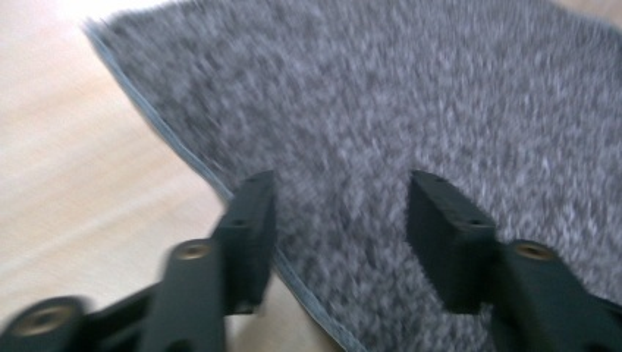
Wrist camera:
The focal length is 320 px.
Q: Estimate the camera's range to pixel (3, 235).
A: 11.1 cm
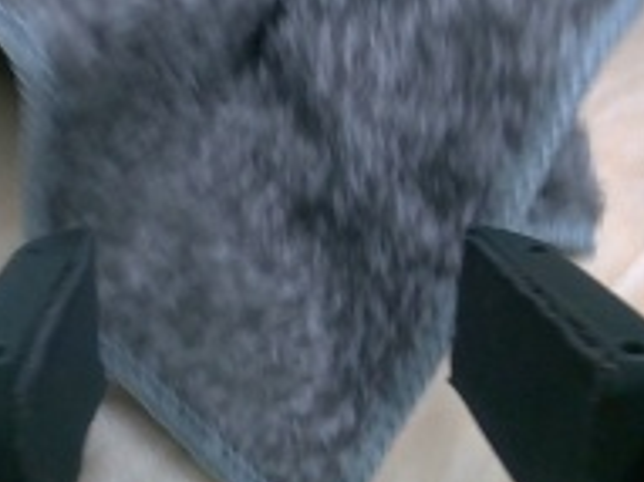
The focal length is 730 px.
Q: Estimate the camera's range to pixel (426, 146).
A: 11.1 cm
